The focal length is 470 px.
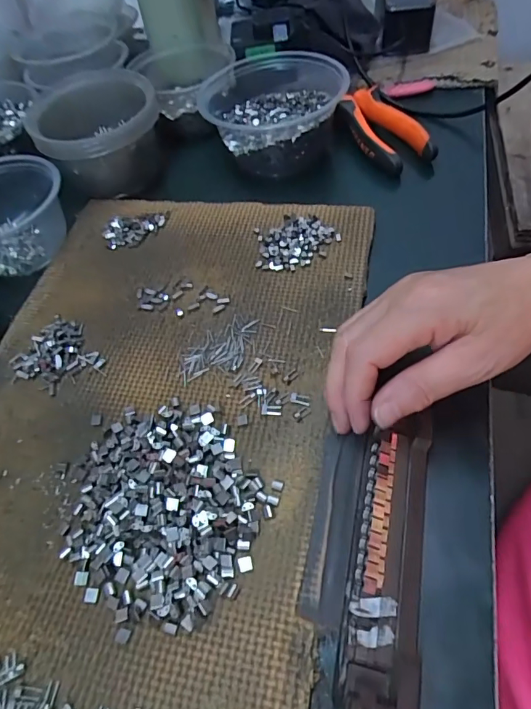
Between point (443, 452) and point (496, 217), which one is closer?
point (443, 452)

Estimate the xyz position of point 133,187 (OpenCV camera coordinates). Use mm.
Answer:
(-126, -160, 447)

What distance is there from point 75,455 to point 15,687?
11.8 centimetres

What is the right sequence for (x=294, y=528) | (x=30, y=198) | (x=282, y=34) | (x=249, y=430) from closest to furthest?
(x=294, y=528) → (x=249, y=430) → (x=30, y=198) → (x=282, y=34)

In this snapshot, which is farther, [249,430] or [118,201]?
[118,201]

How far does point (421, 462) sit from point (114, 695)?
18.7cm

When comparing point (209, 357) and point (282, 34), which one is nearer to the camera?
point (209, 357)

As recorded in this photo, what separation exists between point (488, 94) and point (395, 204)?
0.177 m

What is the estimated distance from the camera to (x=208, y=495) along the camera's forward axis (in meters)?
0.261

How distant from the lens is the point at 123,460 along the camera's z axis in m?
0.276

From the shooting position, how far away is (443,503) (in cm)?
25.5

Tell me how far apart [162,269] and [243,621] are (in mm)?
263

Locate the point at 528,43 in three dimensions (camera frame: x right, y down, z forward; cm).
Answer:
(35.9, -42.5, 63.8)

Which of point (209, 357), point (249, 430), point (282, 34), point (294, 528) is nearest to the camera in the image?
point (294, 528)

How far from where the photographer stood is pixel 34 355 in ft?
1.103

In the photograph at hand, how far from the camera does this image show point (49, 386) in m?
0.324

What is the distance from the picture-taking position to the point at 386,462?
25.1cm

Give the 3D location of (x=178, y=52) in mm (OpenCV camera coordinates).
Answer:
(-94, -330, 509)

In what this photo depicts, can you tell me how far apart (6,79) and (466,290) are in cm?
53.3

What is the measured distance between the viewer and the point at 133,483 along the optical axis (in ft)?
0.869

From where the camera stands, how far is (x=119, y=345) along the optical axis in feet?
1.113

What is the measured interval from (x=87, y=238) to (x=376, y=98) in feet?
1.026

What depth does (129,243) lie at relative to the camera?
399 millimetres
